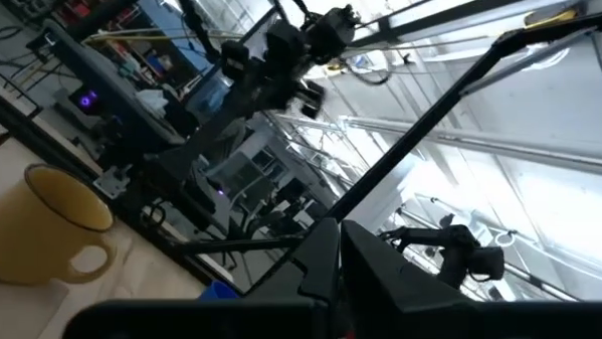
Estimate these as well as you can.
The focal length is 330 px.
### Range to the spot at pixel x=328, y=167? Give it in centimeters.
Roughly 442.1 centimeters

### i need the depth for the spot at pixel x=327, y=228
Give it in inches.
Roughly 3.7 inches

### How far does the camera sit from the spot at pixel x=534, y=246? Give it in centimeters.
Roughly 332.0 centimeters

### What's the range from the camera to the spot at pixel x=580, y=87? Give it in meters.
Roughly 1.996 meters

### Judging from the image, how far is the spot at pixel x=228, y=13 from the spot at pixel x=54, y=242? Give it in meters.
Roughly 3.647 meters

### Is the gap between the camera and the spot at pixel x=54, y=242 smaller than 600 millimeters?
Yes

